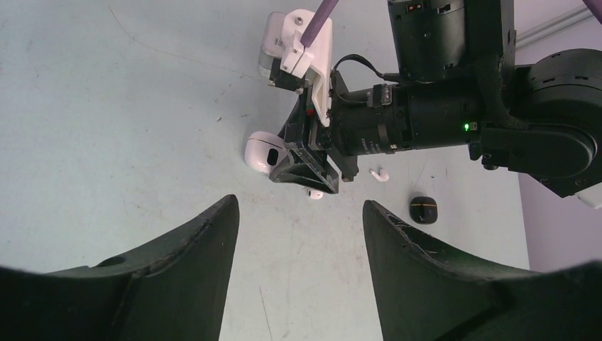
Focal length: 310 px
Taking depth into account, what's the distance between the spot at pixel (508, 138) and the spot at pixel (238, 283)? Reply in plain English.
The distance of the spot at pixel (508, 138) from the spot at pixel (238, 283) is about 267 mm.
Taking depth into account, what's the distance between the spot at pixel (515, 325) and the spot at pixel (402, 52)? Reply in plain English.
The distance of the spot at pixel (515, 325) from the spot at pixel (402, 52) is about 190 mm.
Taking depth into account, what's the distance between the spot at pixel (522, 123) and the spot at pixel (195, 14)? Reply in plain English.
The distance of the spot at pixel (522, 123) from the spot at pixel (195, 14) is about 328 mm.
Would the spot at pixel (508, 138) be more than 310 mm from the camera in this shot?
nope
What's the extra depth of the spot at pixel (238, 283) beyond the spot at pixel (522, 123)? Reply in plain English.
Along the depth axis, the spot at pixel (238, 283) lies beyond the spot at pixel (522, 123) by 127 mm.
between the spot at pixel (402, 52) and the spot at pixel (195, 14) which is further from camera
Reply in plain English.
Given the spot at pixel (402, 52) and the spot at pixel (195, 14), the farther one from the lens is the spot at pixel (195, 14).
Estimate depth: the spot at pixel (515, 325). Reply in plain English.
The spot at pixel (515, 325) lies at roughly 50 mm from the camera.
Where along the depth axis is the spot at pixel (121, 303), counting from the camera? Reply in plain English.
The camera is separated from the spot at pixel (121, 303) by 59 mm.
